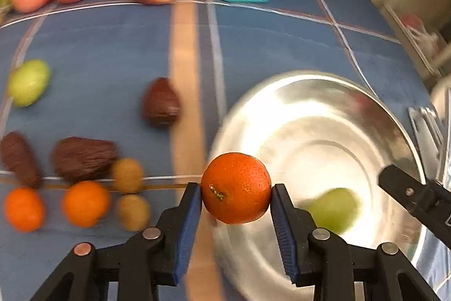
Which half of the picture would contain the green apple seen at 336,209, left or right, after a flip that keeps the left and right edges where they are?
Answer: right
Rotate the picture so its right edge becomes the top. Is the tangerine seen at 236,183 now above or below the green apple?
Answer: below
